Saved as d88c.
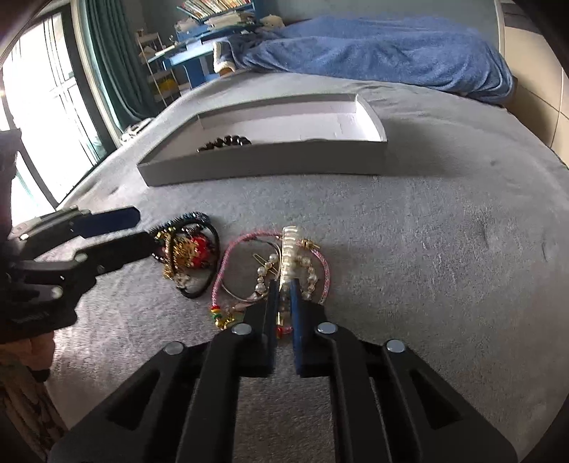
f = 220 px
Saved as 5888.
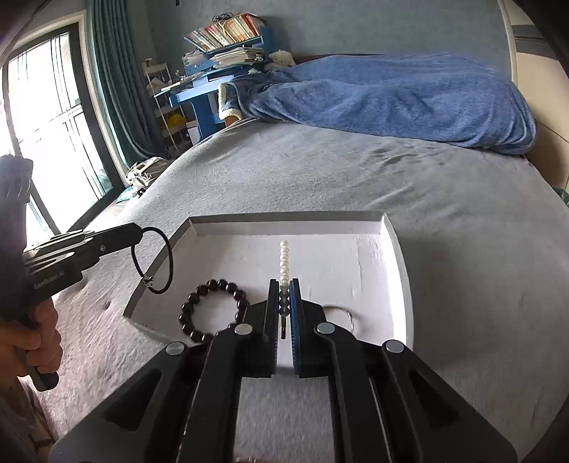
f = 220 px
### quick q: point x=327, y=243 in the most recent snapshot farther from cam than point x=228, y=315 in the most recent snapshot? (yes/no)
Yes

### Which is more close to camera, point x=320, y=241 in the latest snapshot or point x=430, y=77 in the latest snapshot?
Point x=320, y=241 in the latest snapshot

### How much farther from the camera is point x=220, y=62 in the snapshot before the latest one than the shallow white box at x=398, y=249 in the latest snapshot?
57.5 centimetres

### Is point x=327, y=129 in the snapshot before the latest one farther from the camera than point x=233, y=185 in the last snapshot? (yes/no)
No

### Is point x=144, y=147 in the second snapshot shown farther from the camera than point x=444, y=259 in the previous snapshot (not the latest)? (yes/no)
Yes

